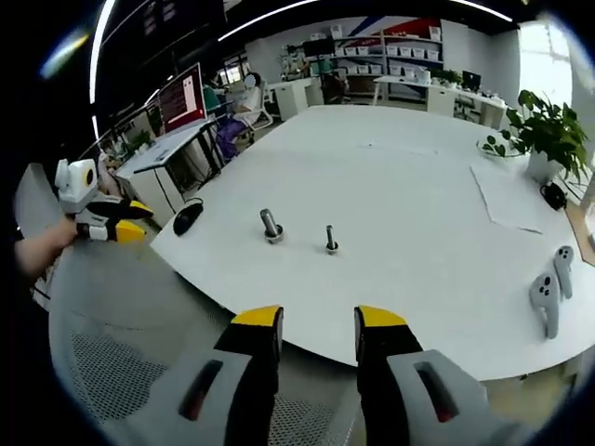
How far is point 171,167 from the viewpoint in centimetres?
209.2

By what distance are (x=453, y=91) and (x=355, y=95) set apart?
11.447ft

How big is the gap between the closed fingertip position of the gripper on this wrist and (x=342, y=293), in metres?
0.16

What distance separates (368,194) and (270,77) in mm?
5728

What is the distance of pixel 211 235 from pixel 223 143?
2055mm

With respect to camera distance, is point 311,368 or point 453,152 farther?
point 453,152

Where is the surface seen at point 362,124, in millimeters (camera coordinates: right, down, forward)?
(219, -418, 747)

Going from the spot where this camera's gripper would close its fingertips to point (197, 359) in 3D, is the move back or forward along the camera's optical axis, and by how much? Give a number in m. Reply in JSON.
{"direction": "back", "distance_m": 0.076}

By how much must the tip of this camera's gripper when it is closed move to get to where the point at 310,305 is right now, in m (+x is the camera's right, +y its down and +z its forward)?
(-0.012, 0.066, 0.141)

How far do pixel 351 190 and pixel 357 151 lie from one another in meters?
0.20

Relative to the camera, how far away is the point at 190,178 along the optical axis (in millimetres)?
2410

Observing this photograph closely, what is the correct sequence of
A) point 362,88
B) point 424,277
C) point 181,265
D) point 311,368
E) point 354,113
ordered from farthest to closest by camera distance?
point 362,88 > point 354,113 > point 181,265 > point 424,277 > point 311,368

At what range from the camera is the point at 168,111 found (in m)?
0.61

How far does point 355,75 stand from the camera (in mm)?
4447

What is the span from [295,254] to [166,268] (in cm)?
33.1

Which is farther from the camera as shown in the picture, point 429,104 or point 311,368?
point 429,104

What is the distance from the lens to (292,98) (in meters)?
3.27

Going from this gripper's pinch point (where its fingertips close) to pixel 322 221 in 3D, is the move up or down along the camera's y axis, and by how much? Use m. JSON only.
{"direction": "up", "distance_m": 0.056}

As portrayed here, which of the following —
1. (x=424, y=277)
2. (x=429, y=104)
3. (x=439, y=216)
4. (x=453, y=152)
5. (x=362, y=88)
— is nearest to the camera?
(x=424, y=277)

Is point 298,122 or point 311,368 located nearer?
point 311,368

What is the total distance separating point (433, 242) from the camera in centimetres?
30.1

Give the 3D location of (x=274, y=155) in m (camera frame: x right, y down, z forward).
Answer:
(-0.124, -0.228, 0.644)

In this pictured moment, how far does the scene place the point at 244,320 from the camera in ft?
0.28

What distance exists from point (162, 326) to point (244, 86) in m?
2.85

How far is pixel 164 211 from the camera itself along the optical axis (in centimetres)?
176.4

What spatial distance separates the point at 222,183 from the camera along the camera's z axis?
1.900ft

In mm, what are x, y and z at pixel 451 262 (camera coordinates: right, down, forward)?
(237, 69, 266)
